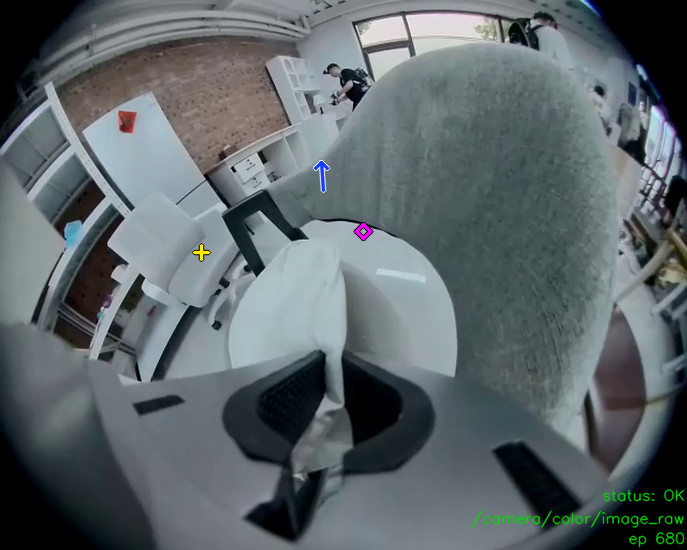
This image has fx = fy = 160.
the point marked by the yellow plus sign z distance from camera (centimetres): 75.1
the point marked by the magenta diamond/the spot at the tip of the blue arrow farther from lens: point marked by the magenta diamond
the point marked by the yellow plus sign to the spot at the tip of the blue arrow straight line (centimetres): 89.4
